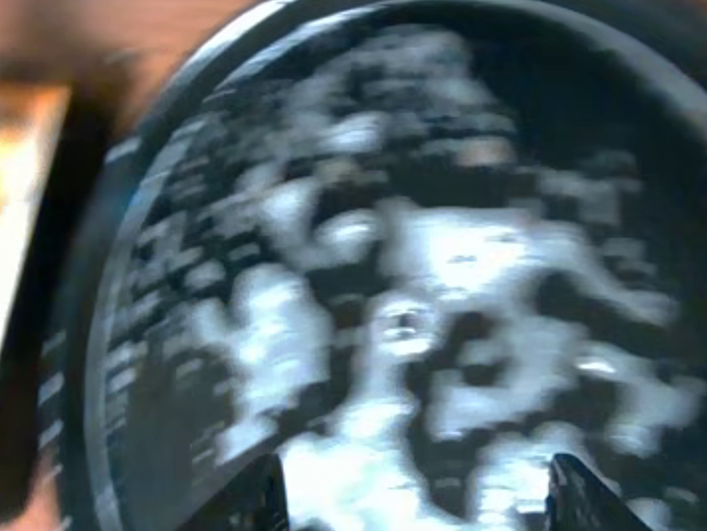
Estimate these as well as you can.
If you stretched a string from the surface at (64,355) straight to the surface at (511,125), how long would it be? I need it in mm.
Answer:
~265 millimetres
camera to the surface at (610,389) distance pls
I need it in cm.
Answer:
~22 centimetres
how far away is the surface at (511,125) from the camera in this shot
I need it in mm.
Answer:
~250 millimetres
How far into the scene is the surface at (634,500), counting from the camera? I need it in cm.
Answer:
~21 centimetres
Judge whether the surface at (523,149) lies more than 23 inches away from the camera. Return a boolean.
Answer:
false
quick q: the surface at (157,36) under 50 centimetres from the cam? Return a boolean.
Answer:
true
